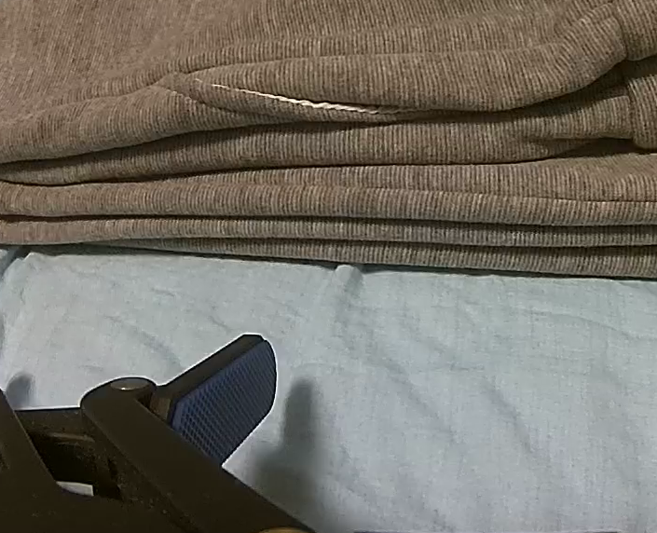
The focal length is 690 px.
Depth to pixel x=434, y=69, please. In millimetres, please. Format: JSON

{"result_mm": 191}

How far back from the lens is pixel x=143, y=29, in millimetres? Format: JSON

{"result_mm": 263}

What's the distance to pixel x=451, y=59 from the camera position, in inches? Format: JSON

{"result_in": 7.6}

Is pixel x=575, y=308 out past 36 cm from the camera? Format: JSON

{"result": false}

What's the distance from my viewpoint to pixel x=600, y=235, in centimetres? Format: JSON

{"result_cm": 18.8}

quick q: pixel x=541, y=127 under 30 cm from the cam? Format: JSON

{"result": true}

